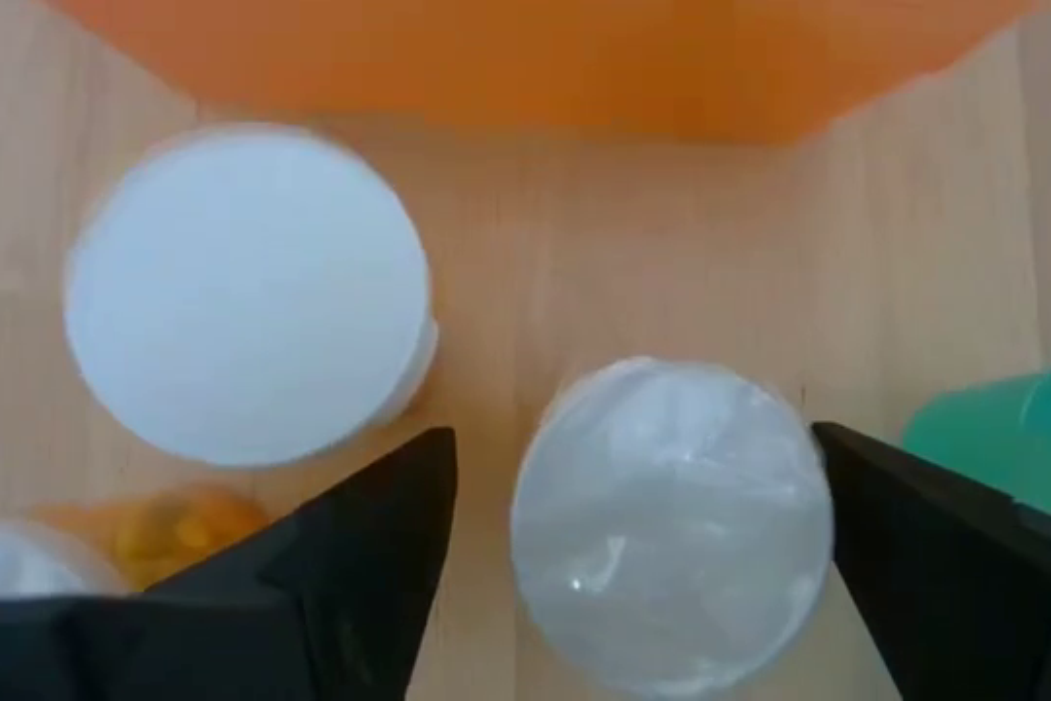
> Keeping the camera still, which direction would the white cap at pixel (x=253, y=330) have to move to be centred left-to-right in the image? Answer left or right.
right
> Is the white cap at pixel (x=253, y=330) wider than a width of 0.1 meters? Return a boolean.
false
